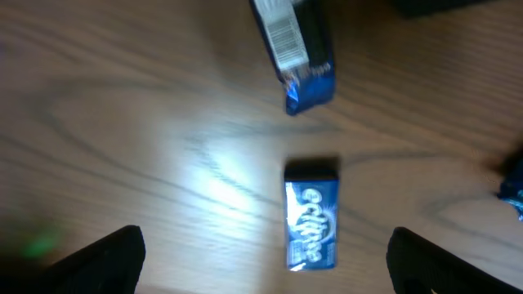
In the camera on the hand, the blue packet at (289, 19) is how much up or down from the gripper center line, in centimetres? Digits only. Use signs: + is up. +7.2
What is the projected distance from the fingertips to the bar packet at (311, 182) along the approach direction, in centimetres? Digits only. 7.9
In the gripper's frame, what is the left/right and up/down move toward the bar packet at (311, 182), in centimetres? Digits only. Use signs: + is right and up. [+3.3, -2.7]
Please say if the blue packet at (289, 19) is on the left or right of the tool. right
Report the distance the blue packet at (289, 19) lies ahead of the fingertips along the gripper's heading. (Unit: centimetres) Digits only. 8.3
